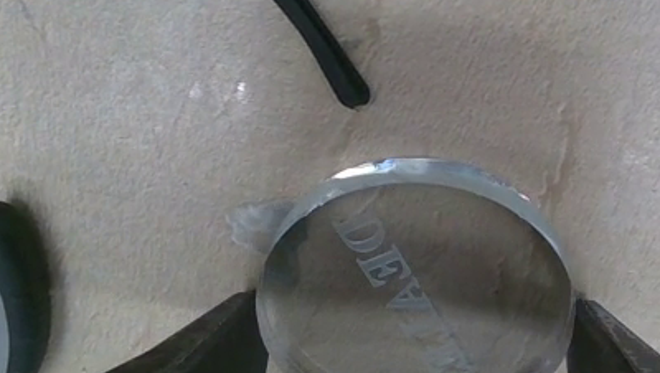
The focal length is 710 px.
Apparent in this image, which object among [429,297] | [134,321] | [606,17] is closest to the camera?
[606,17]

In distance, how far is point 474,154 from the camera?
0.131m

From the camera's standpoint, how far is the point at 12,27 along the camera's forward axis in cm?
13.3

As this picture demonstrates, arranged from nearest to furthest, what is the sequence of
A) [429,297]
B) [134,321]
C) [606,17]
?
1. [606,17]
2. [429,297]
3. [134,321]

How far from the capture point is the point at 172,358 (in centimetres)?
10.9

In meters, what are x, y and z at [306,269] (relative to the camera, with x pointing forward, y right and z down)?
(0.142, -0.004, 0.016)

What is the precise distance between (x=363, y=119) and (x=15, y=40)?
0.202ft

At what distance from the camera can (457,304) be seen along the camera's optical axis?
138mm

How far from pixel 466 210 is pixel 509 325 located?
0.088 feet

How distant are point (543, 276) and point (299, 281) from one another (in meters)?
0.048

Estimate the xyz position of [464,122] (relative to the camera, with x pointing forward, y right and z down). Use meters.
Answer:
(0.128, 0.025, -0.012)

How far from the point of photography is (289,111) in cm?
13.3

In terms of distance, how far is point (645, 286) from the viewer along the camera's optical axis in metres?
0.139

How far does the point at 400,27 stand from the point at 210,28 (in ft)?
0.107

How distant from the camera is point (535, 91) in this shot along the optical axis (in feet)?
0.404

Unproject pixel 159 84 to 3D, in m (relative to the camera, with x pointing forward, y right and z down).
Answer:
(0.134, -0.030, -0.018)

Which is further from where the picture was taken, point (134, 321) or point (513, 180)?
point (134, 321)

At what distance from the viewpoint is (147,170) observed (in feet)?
0.471

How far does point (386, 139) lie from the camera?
0.132 meters

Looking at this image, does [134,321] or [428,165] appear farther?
[134,321]

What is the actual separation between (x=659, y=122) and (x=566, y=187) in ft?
0.069

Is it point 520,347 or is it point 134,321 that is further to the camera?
point 134,321

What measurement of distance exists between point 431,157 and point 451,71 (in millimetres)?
17
